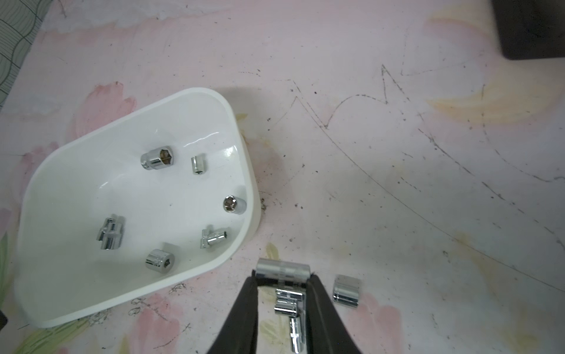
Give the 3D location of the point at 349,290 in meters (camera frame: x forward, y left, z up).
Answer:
(0.186, -0.066, -0.103)

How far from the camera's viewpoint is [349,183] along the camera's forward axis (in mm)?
213

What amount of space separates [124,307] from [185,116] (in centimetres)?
21.7

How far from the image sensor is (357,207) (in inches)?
8.07

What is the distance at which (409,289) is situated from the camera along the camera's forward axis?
0.18m

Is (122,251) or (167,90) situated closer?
(122,251)

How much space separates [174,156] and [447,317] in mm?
327

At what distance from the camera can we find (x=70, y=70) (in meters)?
0.36

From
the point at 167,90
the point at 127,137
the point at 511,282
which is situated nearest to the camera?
the point at 511,282

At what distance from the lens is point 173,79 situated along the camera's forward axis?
302mm

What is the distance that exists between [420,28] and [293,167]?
8.80 inches

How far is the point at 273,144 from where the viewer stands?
0.24 m

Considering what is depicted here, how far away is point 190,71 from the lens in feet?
0.98

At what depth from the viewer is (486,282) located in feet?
0.56

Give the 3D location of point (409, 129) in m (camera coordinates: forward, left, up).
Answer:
(0.214, -0.140, 0.044)

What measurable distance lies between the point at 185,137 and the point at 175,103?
5.2cm

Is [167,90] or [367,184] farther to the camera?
[167,90]
